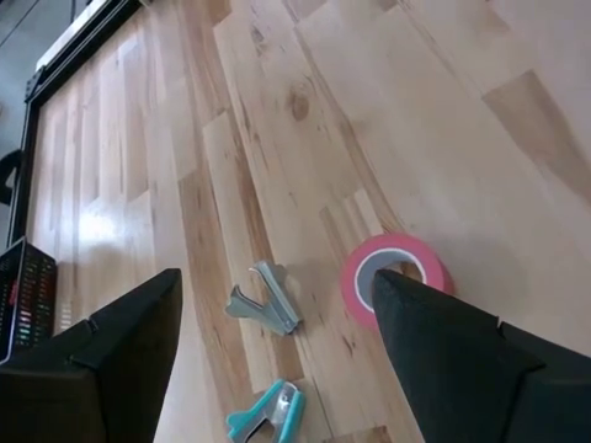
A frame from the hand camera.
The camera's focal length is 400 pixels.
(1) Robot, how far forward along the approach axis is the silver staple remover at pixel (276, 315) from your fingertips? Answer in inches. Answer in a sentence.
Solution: The approach-axis offset between the TCP and the silver staple remover at pixel (276, 315) is 6.1 inches.
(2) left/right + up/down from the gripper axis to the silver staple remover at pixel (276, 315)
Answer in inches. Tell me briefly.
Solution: It's 0.6 inches to the right and 4.1 inches down.
